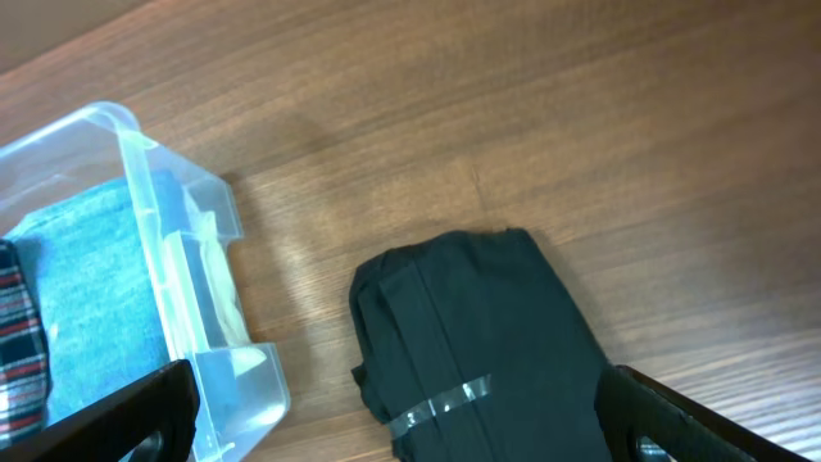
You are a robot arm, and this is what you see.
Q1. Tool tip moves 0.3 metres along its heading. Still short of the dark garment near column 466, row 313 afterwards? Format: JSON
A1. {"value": false}

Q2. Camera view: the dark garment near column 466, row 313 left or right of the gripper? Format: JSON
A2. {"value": "right"}

